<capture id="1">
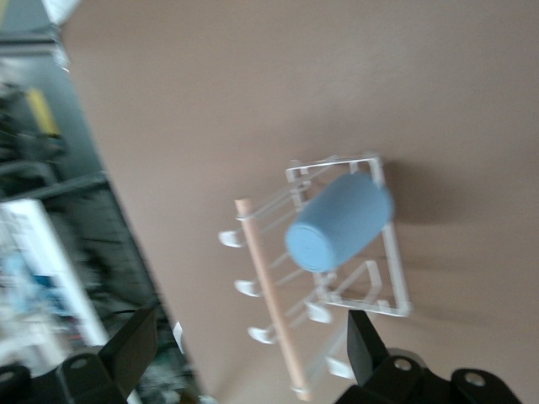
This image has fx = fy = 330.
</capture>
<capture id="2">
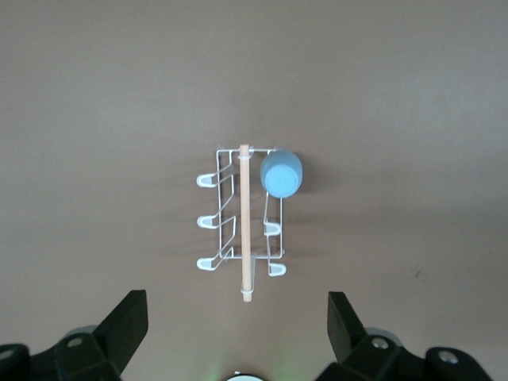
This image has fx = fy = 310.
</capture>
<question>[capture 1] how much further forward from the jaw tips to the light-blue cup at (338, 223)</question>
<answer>The gripper's remaining advance to be level with the light-blue cup at (338, 223) is 125 mm.</answer>
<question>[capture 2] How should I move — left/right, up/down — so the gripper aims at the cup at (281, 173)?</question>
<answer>For a straight-on approach to the cup at (281, 173), shift the end effector 48 mm right and 66 mm up.</answer>
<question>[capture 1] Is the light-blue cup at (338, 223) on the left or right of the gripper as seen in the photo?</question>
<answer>With the gripper as reference, the light-blue cup at (338, 223) sits to the right.</answer>
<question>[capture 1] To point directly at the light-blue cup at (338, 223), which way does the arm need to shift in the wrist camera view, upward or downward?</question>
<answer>In the camera picture, the vertical way to aim at the light-blue cup at (338, 223) is up.</answer>
